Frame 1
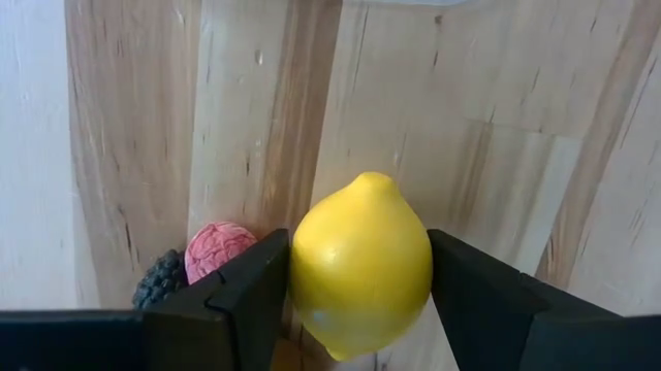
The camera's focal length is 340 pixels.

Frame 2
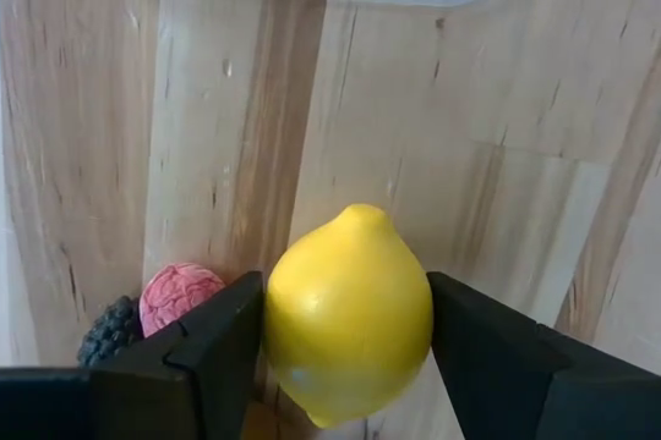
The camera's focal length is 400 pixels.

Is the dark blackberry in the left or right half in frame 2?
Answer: left
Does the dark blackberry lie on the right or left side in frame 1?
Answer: left
